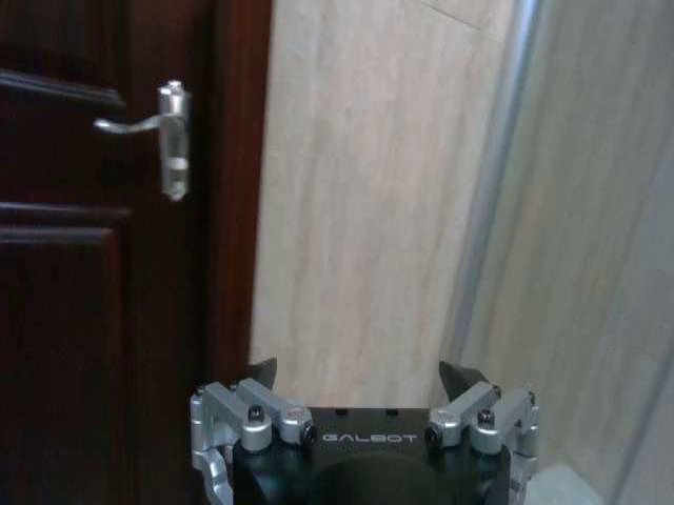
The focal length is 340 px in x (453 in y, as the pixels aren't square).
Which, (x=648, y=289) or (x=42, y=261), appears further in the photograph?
(x=648, y=289)

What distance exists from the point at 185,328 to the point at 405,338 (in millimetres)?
507

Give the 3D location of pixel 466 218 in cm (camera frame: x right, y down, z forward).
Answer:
(30.3, -7.3, 84.4)

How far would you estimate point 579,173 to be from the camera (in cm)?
98.1

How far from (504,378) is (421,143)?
2.192ft

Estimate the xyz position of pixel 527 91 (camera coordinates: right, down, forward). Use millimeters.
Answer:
(413, -280, 767)

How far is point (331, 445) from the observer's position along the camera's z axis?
142mm

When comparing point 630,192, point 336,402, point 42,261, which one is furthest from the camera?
point 630,192

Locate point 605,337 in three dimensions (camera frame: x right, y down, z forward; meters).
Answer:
(0.991, 0.224, 1.295)

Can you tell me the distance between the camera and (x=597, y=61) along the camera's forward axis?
87.5cm

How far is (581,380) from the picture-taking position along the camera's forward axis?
1.298 m

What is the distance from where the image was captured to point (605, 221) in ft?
3.598

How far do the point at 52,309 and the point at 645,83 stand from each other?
149.0 centimetres

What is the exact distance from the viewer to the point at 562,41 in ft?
2.651

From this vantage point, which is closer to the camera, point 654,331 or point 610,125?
point 610,125

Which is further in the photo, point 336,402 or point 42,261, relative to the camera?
point 336,402

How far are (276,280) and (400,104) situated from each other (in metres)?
0.363

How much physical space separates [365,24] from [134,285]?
571 millimetres

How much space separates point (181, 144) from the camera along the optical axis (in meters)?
0.622

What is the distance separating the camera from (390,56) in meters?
0.661

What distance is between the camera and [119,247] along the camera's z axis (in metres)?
0.632

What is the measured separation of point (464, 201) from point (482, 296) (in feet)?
0.669

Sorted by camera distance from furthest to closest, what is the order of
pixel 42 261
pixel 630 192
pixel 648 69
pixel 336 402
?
pixel 630 192 → pixel 648 69 → pixel 336 402 → pixel 42 261
